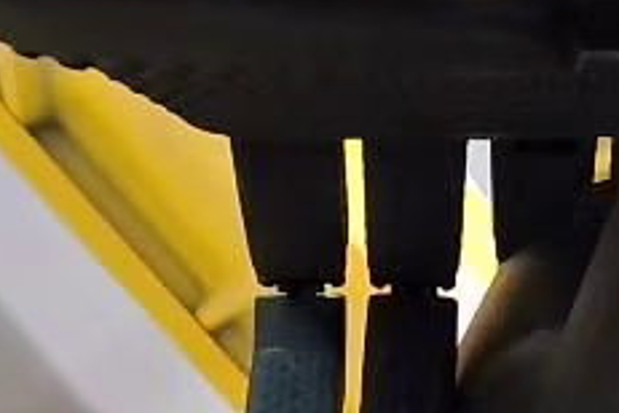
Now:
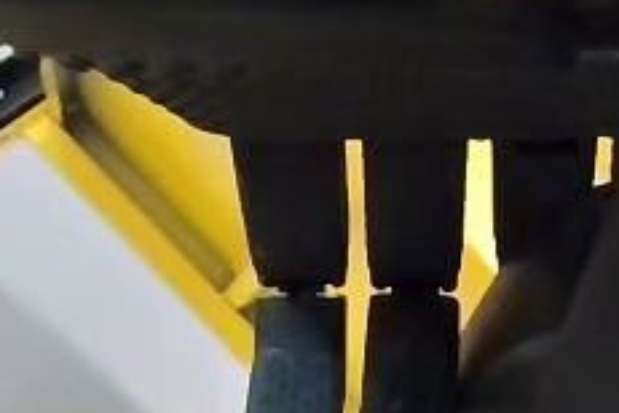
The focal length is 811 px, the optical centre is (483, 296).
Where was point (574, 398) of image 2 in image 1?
on the gripper
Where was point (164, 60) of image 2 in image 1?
on the gripper
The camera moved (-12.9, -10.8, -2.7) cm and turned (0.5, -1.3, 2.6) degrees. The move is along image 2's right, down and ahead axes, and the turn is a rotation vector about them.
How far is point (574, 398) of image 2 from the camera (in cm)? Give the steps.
Match in image 1: it moves with the camera, so can't triangulate
Depth: about 8.6 cm
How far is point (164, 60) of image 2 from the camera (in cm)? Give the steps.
Match in image 1: it moves with the camera, so can't triangulate
Depth: about 6.5 cm
